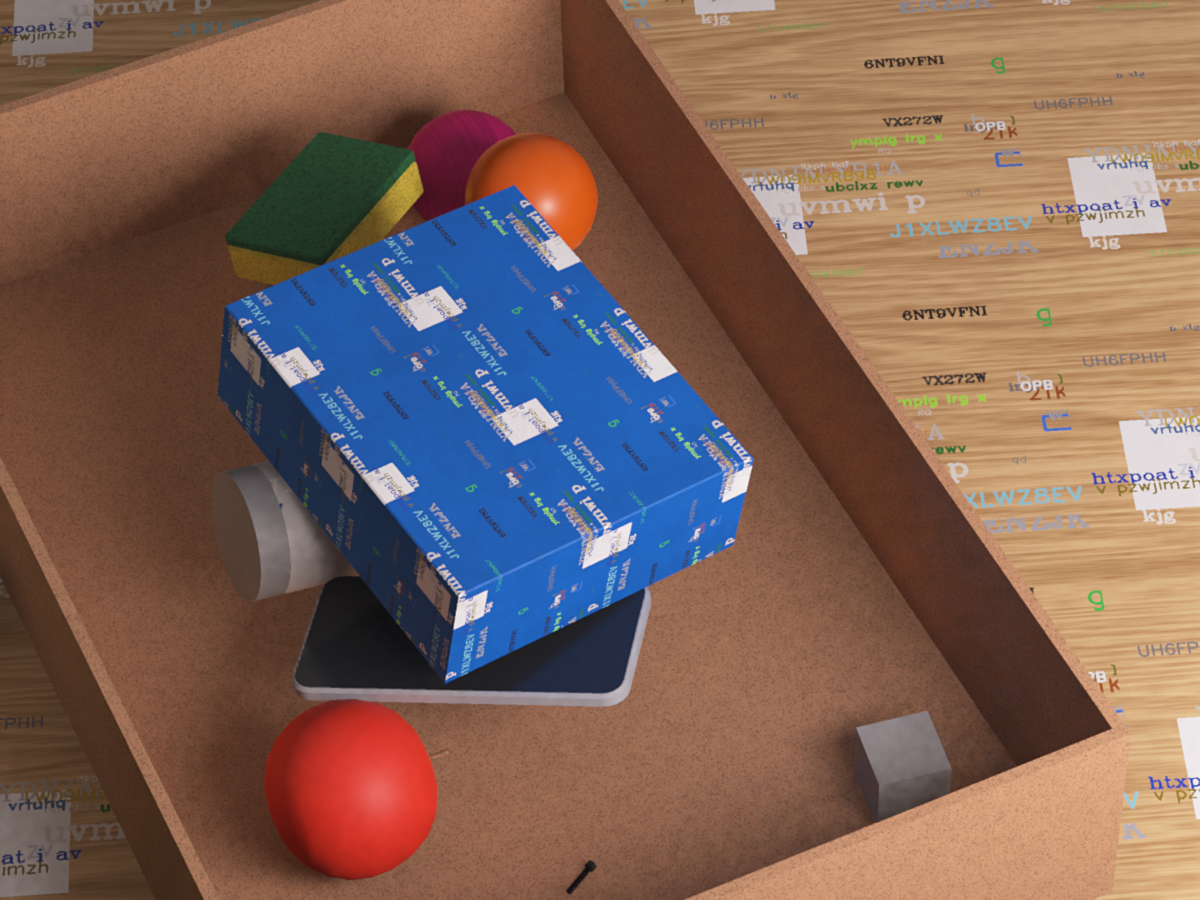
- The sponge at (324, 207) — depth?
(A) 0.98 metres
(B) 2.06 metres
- B
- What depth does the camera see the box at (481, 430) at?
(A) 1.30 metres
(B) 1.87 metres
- B
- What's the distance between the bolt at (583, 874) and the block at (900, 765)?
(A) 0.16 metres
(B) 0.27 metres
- A
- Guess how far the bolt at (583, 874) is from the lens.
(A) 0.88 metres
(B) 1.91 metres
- B
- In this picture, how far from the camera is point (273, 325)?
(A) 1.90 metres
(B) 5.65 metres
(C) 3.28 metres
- A
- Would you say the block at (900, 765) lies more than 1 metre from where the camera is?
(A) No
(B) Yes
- B
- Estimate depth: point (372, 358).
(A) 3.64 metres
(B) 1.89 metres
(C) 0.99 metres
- B
